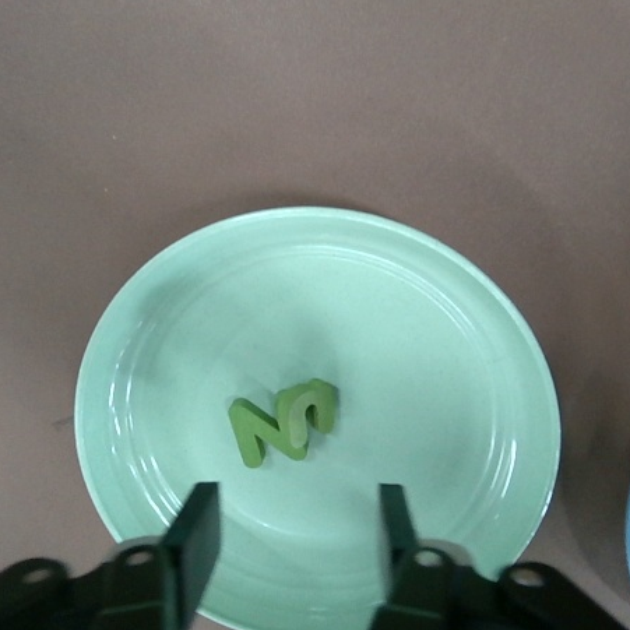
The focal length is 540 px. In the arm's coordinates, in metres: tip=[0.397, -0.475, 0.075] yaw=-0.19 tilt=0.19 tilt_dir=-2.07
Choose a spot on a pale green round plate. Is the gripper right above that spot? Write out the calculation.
Pale green round plate: at (268, 301)
Spot straight below the gripper: (316, 429)
Offset right in the picture ≈ -0.019 m
Offset up in the picture ≈ 0.055 m
Picture right, in the arm's axes = (cos(yaw), sin(yaw)) = (cos(-0.19), sin(-0.19)) = (0.982, -0.189)
Picture up, in the arm's axes = (-sin(yaw), cos(yaw)) = (0.189, 0.982)
Move = offset right × picture right + offset up × picture up = -0.019 × (0.982, -0.189) + 0.055 × (0.189, 0.982) = (-0.008, 0.058) m
New position = tip + move = (0.397, -0.475) + (-0.008, 0.058) = (0.389, -0.417) m
Distance to move = √((-0.008)² + 0.058²) = 0.059 m
Lined up (within 0.02 m)? 0.059 ≥ 0.02, so no
